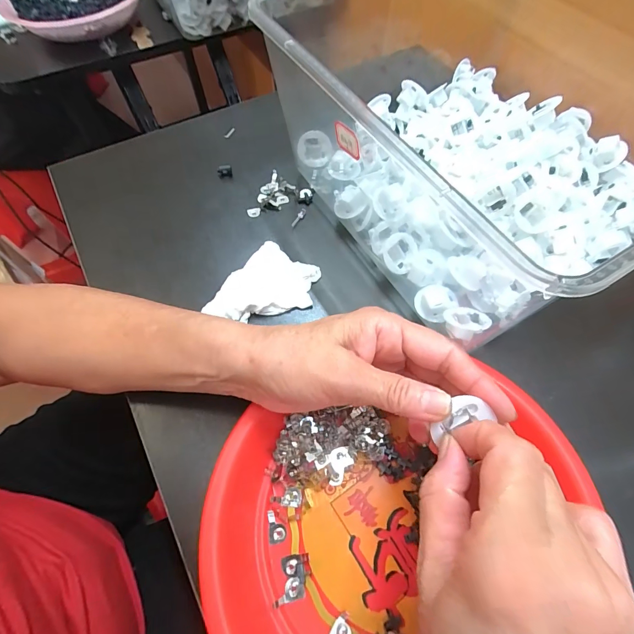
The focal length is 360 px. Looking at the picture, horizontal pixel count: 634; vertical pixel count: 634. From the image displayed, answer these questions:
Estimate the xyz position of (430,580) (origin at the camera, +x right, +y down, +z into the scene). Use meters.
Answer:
(0.046, 0.107, 0.143)

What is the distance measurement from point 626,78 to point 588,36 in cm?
5.9

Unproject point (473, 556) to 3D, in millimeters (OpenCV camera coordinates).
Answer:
(53, 82, 120)

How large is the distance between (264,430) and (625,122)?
1.440 feet

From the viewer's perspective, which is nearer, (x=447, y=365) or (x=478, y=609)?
(x=478, y=609)

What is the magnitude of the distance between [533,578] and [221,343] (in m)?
0.173

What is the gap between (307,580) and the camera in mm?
212

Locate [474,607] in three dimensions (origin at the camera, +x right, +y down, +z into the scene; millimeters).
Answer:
(52, 96, 116)

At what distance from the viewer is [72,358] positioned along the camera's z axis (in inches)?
9.48

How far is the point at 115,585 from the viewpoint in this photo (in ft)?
1.026

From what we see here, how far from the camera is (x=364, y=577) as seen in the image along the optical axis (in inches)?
8.38

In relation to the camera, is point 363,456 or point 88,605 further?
point 88,605

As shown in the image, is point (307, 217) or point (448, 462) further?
point (307, 217)

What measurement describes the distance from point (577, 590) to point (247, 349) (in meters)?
0.166

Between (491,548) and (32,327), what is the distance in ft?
0.963

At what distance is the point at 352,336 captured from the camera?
196mm

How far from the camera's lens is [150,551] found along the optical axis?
0.372 metres

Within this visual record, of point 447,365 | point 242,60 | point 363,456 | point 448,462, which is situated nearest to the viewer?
point 448,462

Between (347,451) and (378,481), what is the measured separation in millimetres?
28

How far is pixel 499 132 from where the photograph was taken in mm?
347

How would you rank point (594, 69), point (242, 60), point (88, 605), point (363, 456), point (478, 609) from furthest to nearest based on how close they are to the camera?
1. point (242, 60)
2. point (594, 69)
3. point (88, 605)
4. point (363, 456)
5. point (478, 609)

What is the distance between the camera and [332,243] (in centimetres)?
34.8

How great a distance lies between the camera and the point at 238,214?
14.20 inches
